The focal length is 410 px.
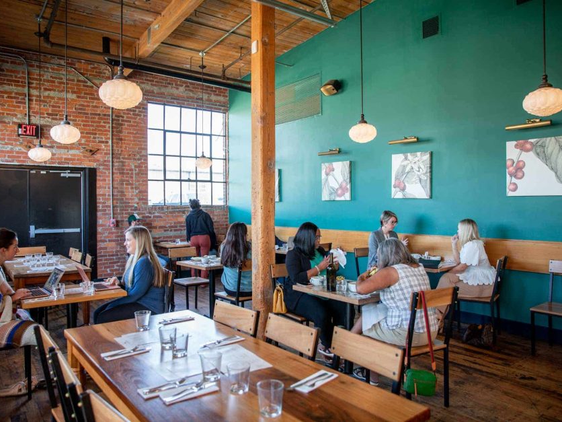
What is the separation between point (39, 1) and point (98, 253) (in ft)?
14.2

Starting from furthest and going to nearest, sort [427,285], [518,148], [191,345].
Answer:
[518,148]
[427,285]
[191,345]

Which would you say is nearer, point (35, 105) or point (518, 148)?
point (518, 148)

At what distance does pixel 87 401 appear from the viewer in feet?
4.29

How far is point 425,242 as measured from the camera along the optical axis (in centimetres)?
565

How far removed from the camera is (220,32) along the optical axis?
713 centimetres

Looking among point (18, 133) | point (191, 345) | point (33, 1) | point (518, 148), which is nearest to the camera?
point (191, 345)

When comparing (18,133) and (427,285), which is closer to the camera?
(427,285)

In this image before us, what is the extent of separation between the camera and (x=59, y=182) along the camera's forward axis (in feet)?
24.9

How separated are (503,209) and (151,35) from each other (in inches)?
228

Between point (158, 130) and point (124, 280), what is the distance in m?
5.45

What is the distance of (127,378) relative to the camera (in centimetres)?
174

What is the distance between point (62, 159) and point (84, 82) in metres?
1.53

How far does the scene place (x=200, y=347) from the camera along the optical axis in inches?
83.2

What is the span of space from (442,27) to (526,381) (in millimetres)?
4347

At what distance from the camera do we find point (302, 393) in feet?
5.24

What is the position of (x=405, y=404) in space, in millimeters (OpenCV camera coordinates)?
(458, 716, 1518)

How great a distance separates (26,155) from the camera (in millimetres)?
7201

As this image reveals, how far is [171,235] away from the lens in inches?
343

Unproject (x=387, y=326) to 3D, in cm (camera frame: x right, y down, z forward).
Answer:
(80, 87, 309)

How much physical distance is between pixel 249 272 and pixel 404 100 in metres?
3.33

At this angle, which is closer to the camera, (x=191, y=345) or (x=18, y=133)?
(x=191, y=345)

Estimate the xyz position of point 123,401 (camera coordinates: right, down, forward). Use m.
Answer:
(-0.61, 0.74, 1.59)
